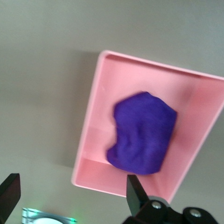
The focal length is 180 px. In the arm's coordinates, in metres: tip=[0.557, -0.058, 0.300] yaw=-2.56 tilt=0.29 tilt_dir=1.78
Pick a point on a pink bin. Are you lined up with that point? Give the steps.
Pink bin: pixel (95, 117)
Where the gripper would land: (92, 101)
Error right in the picture ≈ 0.003 m
Error up in the picture ≈ -0.072 m
Picture right, in the arm's axes = (cos(yaw), sin(yaw)) = (cos(-2.56), sin(-2.56)) = (-0.836, -0.549)
Picture up, in the arm's axes = (-sin(yaw), cos(yaw)) = (0.549, -0.836)
Move = error right * picture right + error up * picture up = 0.003 * (-0.836, -0.549) + (-0.072) * (0.549, -0.836) = (-0.042, 0.059) m
Goal = tip + move = (0.557, -0.058) + (-0.042, 0.059) = (0.515, 0.001) m
Distance to move = sqrt((-0.042)^2 + 0.059^2) = 0.072 m
Lined up (within 0.02 m)? 0.072 >= 0.02, so no
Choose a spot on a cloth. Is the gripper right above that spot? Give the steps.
Cloth: pixel (145, 133)
Where the gripper would land: (92, 101)
Error right in the picture ≈ 0.129 m
Error up in the picture ≈ -0.104 m
Picture right, in the arm's axes = (cos(yaw), sin(yaw)) = (cos(-2.56), sin(-2.56)) = (-0.836, -0.549)
Picture up, in the arm's axes = (-sin(yaw), cos(yaw)) = (0.549, -0.836)
Move = error right * picture right + error up * picture up = 0.129 * (-0.836, -0.549) + (-0.104) * (0.549, -0.836) = (-0.165, 0.016) m
Goal = tip + move = (0.557, -0.058) + (-0.165, 0.016) = (0.392, -0.042) m
Distance to move = sqrt((-0.165)^2 + 0.016^2) = 0.166 m
Lined up (within 0.02 m)? 0.166 >= 0.02, so no
